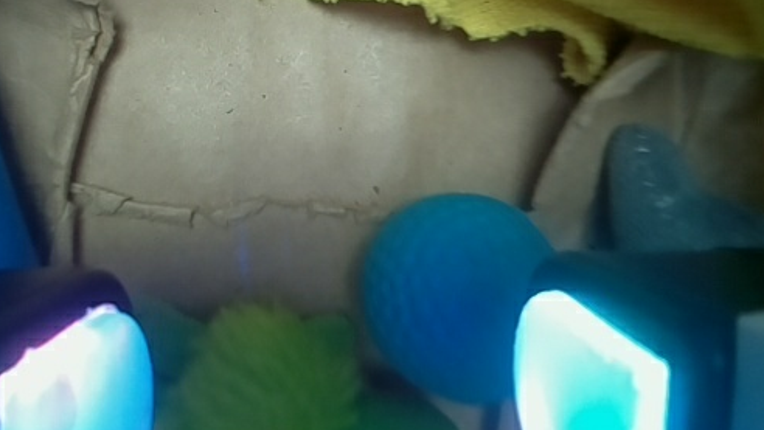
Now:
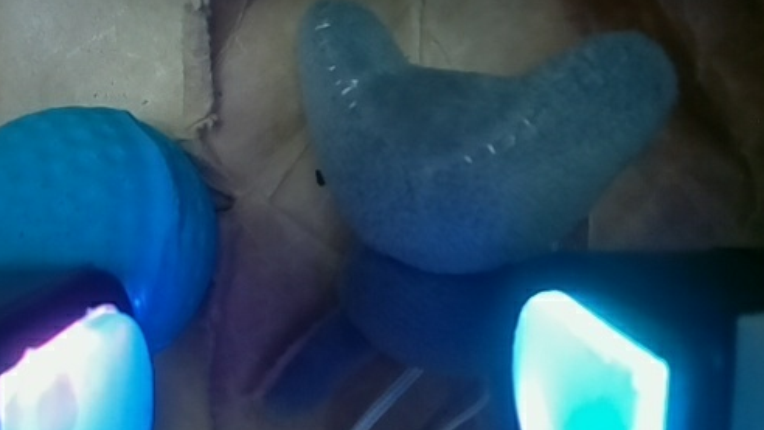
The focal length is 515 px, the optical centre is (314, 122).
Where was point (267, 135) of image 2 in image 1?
[568, 215]
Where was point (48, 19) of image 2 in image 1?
[427, 97]
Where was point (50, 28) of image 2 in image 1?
[427, 104]
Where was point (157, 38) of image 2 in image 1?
[501, 125]
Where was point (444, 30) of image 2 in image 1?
[703, 152]
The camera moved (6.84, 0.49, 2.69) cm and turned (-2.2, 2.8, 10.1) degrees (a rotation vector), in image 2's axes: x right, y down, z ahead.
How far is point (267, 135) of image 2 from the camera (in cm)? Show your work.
Same point in image 1: (568, 215)
Lens distortion: small
Without the rotation = (568, 215) rotated by (2.2, -2.8, -10.1) degrees = (547, 150)
Disparity in x = 547 - 267 = 280 px
Pixels from centre = 547 - 314 = 233 px
Depth = (focal length × move right - pixels from centre × move ahead) / disparity = (515 × 6.84 - 233 × 2.69) / 280 = (3522.6 - 626.77) / 280 = 2895.83 / 280 = 10.3 cm
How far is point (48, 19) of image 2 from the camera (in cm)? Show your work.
Same point in image 1: (427, 97)
Lens distortion: small
Without the rotation = (427, 97) rotated by (2.2, -2.8, -10.1) degrees = (394, 60)
Disparity in x = 394 - 48 = 346 px
Pixels from centre = 394 - 314 = 80 px
Depth = (focal length × move right - pixels from centre × move ahead) / disparity = (515 × 6.84 - 80 × 2.69) / 346 = (3522.6 - 215.2) / 346 = 3307.4 / 346 = 9.6 cm
